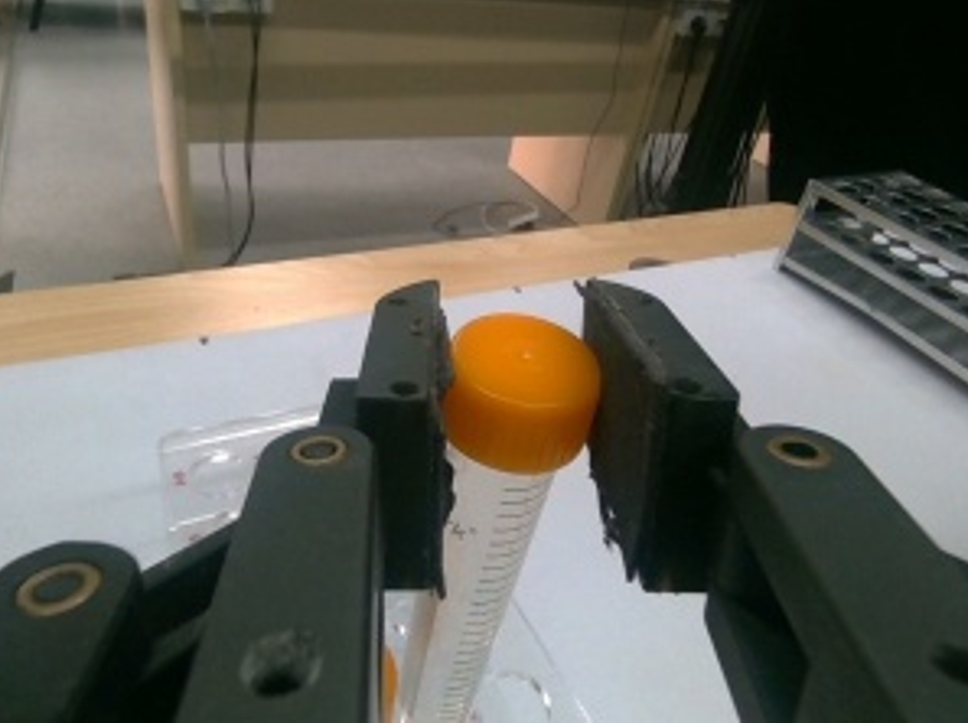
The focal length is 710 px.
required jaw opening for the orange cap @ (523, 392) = 2 cm
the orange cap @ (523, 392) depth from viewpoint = 10 cm
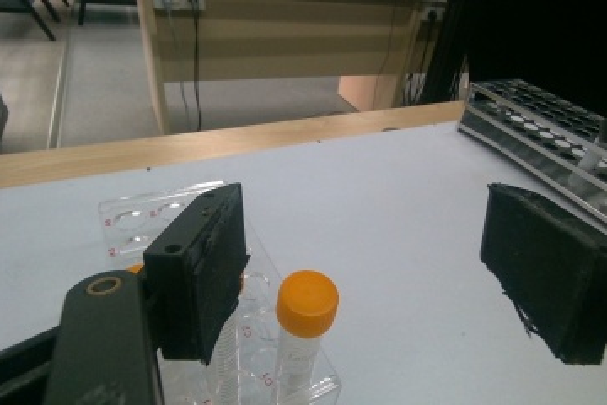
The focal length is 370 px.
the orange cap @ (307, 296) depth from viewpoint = 12 cm
